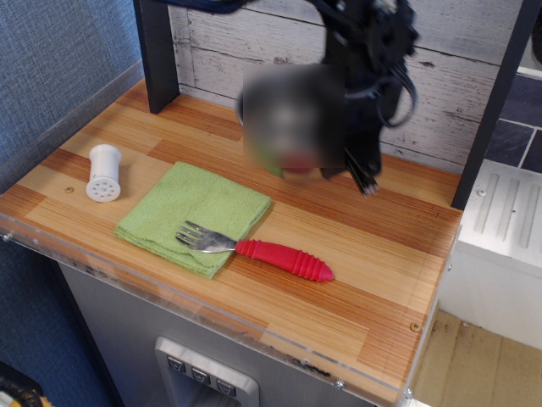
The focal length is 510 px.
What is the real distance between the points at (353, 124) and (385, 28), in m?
0.092
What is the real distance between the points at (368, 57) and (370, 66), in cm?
1.0
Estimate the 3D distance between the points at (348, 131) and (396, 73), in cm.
5.2
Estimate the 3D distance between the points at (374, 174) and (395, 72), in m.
0.065
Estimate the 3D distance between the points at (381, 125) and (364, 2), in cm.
12.8
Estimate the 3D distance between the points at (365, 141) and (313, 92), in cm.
6.7
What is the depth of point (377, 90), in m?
0.323
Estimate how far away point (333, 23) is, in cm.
29.1
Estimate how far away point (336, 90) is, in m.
0.312
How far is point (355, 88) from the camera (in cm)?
30.9
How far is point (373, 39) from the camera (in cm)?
26.4
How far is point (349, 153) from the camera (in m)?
0.348
